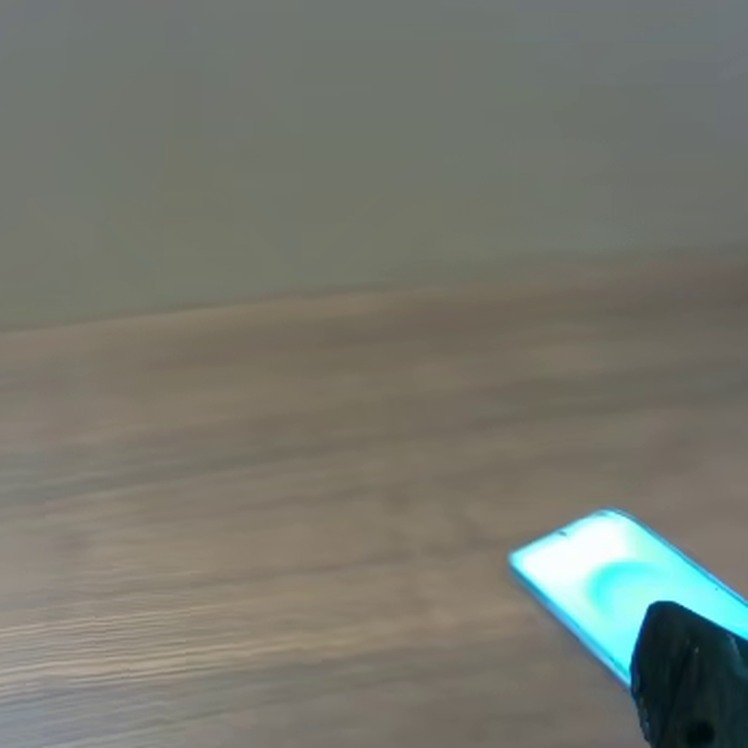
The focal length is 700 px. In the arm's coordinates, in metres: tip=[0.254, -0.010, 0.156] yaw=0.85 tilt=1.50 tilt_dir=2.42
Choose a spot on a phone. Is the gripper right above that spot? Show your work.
Phone: at (602, 569)
Where the gripper would land: below the picture
Offset right in the picture: about 0.124 m
Offset up in the picture: about 0.165 m
Picture right, in the arm's axes = (cos(yaw), sin(yaw)) = (cos(0.85), sin(0.85)) = (0.660, 0.751)
Picture up, in the arm's axes = (-sin(yaw), cos(yaw)) = (-0.751, 0.660)
Move = offset right * picture right + offset up * picture up = 0.124 * (0.660, 0.751) + 0.165 * (-0.751, 0.660) = (-0.042, 0.202) m
Goal = tip + move = (0.254, -0.010) + (-0.042, 0.202) = (0.212, 0.192) m
Distance to move = sqrt((-0.042)^2 + 0.202^2) = 0.206 m
Lined up (within 0.02 m)? 0.206 >= 0.02, so no
